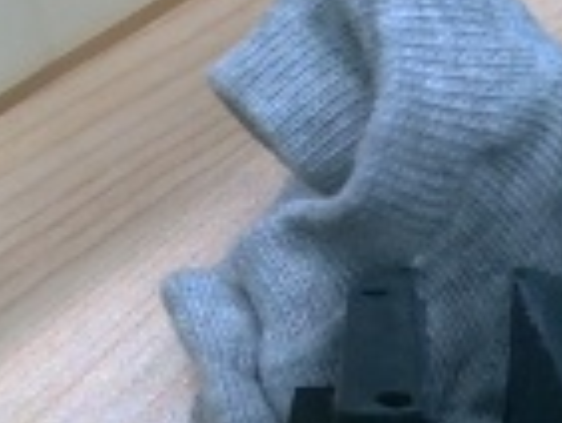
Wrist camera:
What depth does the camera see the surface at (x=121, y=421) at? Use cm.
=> 12.2 centimeters, roughly.
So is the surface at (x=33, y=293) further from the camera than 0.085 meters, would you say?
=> yep
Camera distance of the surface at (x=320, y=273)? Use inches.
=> Roughly 3.7 inches from the viewpoint.
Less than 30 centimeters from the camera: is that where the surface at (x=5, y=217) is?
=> yep
